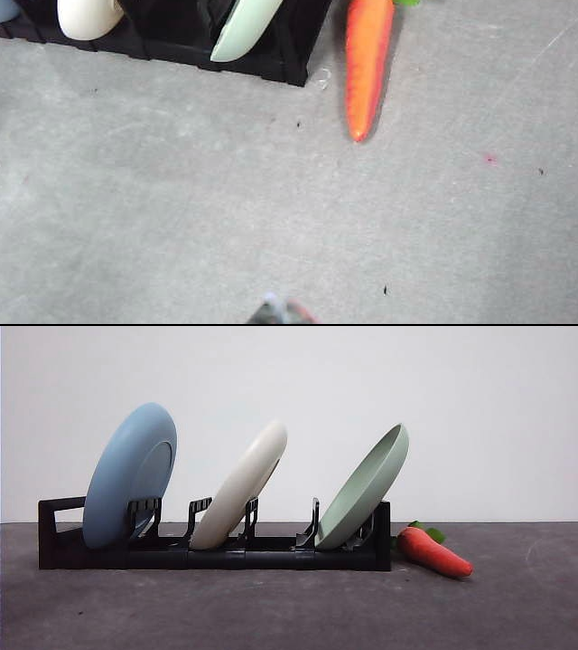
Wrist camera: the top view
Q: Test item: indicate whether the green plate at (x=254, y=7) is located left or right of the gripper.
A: Left.
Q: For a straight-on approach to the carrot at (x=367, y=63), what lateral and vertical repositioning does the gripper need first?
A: 7.3cm right, 4.5cm up.
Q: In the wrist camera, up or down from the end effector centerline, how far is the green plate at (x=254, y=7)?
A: 8.5cm up.
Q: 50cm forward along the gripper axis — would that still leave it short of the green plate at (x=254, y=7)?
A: No.
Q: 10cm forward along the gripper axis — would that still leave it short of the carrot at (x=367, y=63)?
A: Yes.
